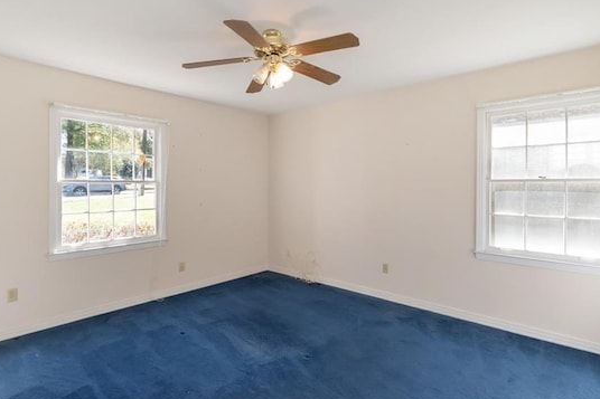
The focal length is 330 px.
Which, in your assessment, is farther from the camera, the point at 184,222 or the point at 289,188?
the point at 289,188

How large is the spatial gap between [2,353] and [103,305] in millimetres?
932

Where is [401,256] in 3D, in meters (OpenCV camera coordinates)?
(1.18, 0.66, 3.90)

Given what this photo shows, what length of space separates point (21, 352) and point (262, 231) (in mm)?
3222

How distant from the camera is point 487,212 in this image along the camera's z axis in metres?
3.34

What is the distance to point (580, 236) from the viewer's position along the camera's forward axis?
9.58 feet

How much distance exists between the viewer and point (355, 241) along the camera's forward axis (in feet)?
14.1

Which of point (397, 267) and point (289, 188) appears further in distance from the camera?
point (289, 188)

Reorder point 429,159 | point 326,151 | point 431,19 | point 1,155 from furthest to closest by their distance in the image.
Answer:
point 326,151, point 429,159, point 1,155, point 431,19

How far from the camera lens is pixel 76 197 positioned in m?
3.26

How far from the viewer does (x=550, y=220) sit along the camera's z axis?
10.0 ft

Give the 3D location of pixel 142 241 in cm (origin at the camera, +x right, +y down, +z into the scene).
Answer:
(-184, 49, 377)

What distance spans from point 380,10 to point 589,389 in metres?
2.90

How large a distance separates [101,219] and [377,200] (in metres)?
3.15

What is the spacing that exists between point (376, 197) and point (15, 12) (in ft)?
12.0

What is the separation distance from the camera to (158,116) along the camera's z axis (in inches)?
152

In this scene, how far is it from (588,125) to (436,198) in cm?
137

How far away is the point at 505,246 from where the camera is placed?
3.28 m

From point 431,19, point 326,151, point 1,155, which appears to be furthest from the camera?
point 326,151

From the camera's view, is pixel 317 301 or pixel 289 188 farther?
pixel 289 188

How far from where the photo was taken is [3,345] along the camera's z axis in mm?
2704

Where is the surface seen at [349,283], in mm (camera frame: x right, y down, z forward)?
(648, 1100, 4367)

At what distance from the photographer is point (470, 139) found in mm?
3394
